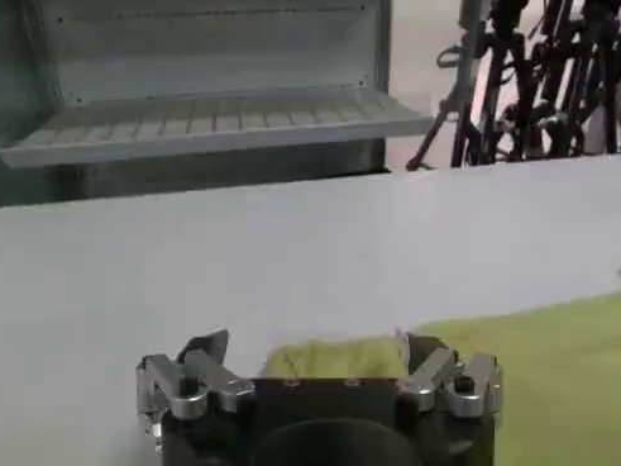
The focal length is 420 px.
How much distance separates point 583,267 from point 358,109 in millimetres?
773

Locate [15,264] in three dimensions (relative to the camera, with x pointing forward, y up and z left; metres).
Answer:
(0.328, -0.026, 0.242)

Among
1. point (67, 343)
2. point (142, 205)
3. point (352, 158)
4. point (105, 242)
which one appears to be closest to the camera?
point (67, 343)

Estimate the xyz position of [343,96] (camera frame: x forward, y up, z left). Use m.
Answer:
(1.132, 0.365, -0.087)

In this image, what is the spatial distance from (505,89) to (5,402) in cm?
120.2

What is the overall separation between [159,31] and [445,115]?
2.785 ft

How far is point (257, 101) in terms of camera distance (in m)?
1.08

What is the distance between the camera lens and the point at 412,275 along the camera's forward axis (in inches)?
12.42

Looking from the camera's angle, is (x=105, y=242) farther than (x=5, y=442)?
Yes

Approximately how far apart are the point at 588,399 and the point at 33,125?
1138 mm

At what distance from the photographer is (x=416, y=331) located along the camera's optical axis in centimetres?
26.2

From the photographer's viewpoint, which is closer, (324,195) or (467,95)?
(324,195)

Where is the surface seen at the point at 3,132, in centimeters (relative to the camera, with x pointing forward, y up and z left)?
(83.2, 20.9, 64.0)

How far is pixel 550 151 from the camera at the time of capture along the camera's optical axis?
1212 mm

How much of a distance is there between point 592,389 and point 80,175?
4.091ft

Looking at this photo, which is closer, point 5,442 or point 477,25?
point 5,442

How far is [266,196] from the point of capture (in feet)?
1.44

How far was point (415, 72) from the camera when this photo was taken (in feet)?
4.15

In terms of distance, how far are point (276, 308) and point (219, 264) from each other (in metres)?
0.07

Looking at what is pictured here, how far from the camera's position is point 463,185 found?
464 mm

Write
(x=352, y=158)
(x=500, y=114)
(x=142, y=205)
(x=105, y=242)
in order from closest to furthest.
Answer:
(x=105, y=242) < (x=142, y=205) < (x=500, y=114) < (x=352, y=158)

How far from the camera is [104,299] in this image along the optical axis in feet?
0.94

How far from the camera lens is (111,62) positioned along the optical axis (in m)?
1.07
